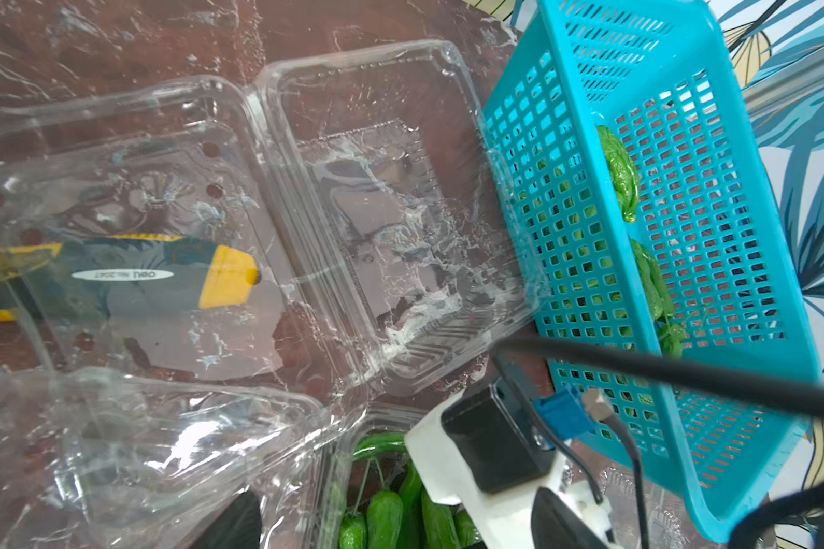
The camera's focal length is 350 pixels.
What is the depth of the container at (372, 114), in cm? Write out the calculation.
Real size ≈ 23.5 cm
Opposite edges: (348, 52), (462, 363)
Apparent size = sqrt((462 - 348)^2 + (363 - 52)^2) = 331 px
Depth = focal length * real size / apparent size = 350 * 23.5 / 331 = 24.8 cm
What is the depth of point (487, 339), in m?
0.28
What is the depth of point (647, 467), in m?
0.24
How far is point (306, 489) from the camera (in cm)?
20.3
